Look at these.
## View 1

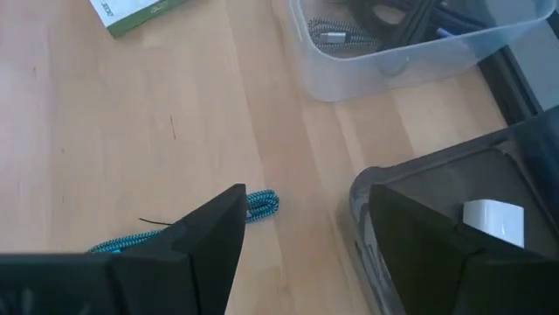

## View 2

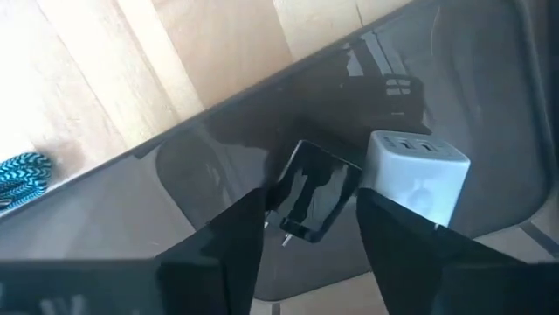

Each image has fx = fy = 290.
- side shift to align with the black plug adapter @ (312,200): Right by 0.3 centimeters
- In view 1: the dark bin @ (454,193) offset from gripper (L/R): Right by 14.7 centimeters
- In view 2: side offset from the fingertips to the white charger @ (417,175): Right by 3.9 centimeters
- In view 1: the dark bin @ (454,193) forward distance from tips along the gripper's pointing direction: 13.2 centimeters
